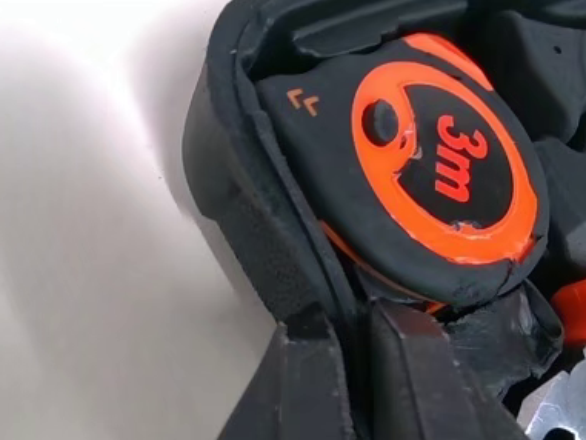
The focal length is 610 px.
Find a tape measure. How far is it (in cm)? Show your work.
Position in the image: (417, 170)
Edge pixels: (358, 56), (488, 300)
Span in pixels = sqrt((488 - 358)**2 + (300 - 56)**2) = 276 px
Physical span ~ 5.3 cm
Distance from the camera = focal length * physical span / span in pixels = 610 * 5.3 / 276 = 11.7 cm
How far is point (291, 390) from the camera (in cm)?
7.4
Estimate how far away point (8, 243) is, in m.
0.116
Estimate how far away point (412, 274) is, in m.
0.101
